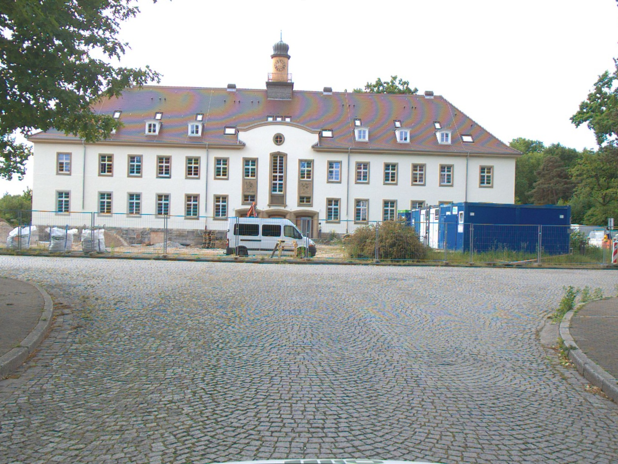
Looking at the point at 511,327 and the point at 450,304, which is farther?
the point at 450,304

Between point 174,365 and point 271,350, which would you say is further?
point 271,350

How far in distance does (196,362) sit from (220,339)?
1.50 m

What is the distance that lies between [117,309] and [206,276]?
25.8 ft

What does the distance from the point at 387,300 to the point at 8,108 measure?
8227 millimetres

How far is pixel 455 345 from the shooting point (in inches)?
339

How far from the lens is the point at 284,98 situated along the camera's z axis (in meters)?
71.6

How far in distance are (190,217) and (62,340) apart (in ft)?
186

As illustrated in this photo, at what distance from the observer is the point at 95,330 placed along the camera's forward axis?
374 inches

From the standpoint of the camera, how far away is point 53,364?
23.5ft

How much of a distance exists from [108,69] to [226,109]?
59.5 meters

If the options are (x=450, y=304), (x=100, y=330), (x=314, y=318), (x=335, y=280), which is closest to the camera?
(x=100, y=330)

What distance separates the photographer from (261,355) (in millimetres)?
7278

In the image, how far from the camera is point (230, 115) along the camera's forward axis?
68.3 meters

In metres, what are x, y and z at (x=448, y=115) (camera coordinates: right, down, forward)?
(15.82, -12.62, 70.84)

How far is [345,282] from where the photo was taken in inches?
719

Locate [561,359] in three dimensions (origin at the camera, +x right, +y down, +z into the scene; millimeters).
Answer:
(3295, 1577, 8198)

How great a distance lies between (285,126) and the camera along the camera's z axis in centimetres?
6494

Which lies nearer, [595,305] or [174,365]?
[174,365]

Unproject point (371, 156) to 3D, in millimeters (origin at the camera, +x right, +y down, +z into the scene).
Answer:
(6565, -7504, 65474)

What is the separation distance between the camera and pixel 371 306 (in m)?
12.5

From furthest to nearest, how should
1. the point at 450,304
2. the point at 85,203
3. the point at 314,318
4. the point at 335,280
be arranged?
the point at 85,203, the point at 335,280, the point at 450,304, the point at 314,318

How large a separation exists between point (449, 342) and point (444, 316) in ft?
9.17
